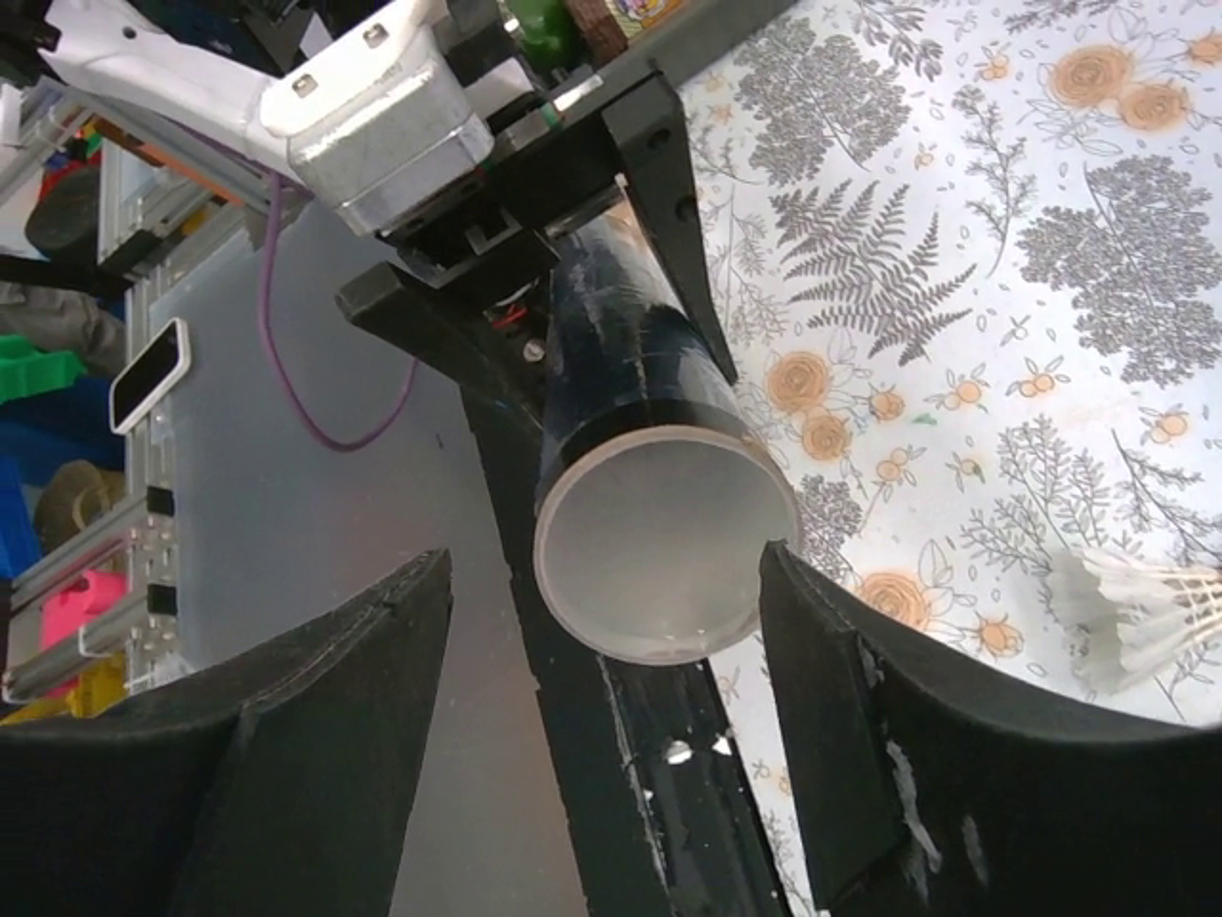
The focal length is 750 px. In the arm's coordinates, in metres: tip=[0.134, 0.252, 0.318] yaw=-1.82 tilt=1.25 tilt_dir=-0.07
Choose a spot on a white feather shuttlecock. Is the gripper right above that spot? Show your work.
White feather shuttlecock: at (1159, 612)
Going straight down, the gripper lands at: (698, 598)
Gap right in the image ≈ 0.121 m
Gap up in the image ≈ 0.013 m
Image right, in the arm's axes = (cos(yaw), sin(yaw)) = (cos(-1.82), sin(-1.82)) = (-0.247, -0.969)
Image up, in the arm's axes = (-sin(yaw), cos(yaw)) = (0.969, -0.247)
Move = gap right · image right + gap up · image up = 0.121 · (-0.247, -0.969) + 0.013 · (0.969, -0.247) = (-0.017, -0.120) m
New position = tip + move = (0.134, 0.252) + (-0.017, -0.120) = (0.117, 0.132) m
Length of the move = √((-0.017)² + (-0.120)²) = 0.121 m
Lined up (within 0.02 m)? 0.121 ≥ 0.02, so no
